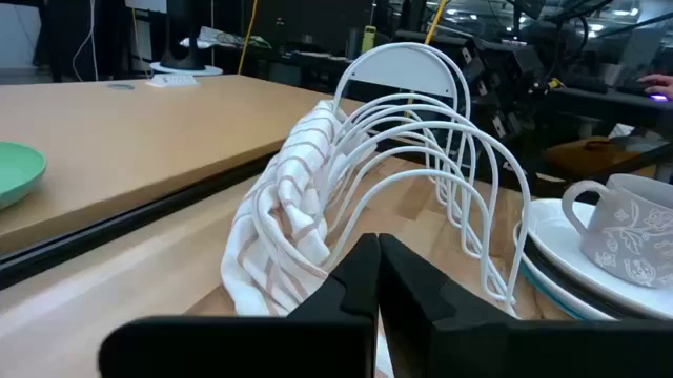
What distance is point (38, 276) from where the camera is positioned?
0.307m

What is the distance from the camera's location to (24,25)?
9.664 feet

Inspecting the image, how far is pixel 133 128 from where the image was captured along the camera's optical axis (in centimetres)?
72.3

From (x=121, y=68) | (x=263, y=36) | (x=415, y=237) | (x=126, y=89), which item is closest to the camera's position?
(x=415, y=237)

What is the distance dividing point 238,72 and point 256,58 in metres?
0.169

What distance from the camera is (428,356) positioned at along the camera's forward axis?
0.061 m

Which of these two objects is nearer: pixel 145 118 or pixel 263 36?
pixel 145 118

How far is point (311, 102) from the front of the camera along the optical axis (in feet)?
4.110

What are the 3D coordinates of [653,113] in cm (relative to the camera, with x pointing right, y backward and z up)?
(81.3, -87.1, 20.1)

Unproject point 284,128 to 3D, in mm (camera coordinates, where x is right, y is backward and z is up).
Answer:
(-141, -875, 162)

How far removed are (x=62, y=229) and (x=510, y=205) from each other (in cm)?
67.4

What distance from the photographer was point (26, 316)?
10.60 inches

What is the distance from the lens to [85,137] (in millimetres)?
641

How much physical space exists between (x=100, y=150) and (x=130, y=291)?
0.396 meters

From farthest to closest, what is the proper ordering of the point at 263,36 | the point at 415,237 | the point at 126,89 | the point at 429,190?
the point at 263,36 > the point at 126,89 > the point at 429,190 > the point at 415,237

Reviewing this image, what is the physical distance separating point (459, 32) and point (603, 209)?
79.6cm

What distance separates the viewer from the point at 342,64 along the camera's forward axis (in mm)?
2175

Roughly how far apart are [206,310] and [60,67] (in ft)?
12.064

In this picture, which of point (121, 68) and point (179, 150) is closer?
point (179, 150)

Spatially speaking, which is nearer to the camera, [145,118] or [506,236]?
[506,236]

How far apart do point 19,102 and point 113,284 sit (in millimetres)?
763

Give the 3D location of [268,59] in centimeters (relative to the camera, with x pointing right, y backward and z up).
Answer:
(-50.5, -242.4, 94.6)

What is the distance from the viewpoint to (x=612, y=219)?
356mm
